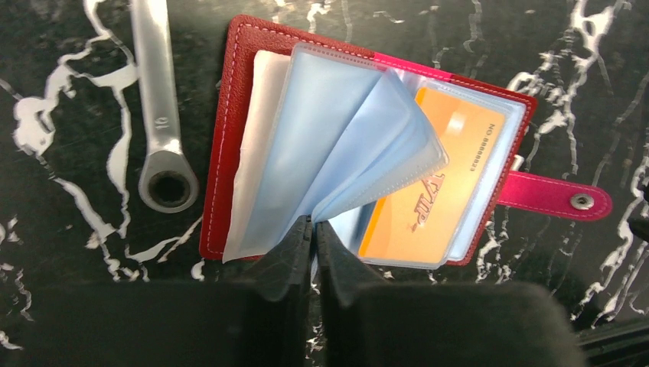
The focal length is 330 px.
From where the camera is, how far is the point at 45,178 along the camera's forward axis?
123mm

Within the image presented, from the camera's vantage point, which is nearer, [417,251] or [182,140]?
[182,140]

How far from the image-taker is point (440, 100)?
0.481 feet

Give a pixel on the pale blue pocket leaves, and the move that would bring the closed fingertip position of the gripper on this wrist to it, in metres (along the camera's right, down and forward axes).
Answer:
(337, 138), offset (0.010, -0.037, -0.015)

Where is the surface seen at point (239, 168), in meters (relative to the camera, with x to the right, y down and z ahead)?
(-0.033, -0.008, 0.138)

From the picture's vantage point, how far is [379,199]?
0.516 feet

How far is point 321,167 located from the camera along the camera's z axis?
13.8 centimetres

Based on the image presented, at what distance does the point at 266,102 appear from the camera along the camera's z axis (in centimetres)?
13.1

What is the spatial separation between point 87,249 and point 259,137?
87mm

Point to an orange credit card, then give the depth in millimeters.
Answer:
[452, 192], 169 millimeters

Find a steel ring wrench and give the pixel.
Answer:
(161, 115)

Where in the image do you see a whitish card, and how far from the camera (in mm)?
(256, 130), 134 mm

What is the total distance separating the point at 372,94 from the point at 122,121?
0.096 metres

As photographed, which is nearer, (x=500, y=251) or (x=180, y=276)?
(x=180, y=276)

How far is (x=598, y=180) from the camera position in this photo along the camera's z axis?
0.735 feet

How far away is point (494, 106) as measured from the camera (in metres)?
0.157

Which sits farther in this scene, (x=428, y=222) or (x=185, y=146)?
(x=428, y=222)

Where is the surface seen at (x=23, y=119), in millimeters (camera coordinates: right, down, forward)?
(-103, -23, 114)

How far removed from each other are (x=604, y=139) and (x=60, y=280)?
310mm

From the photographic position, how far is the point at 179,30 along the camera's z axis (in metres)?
0.118

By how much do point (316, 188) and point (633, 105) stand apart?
21.6cm
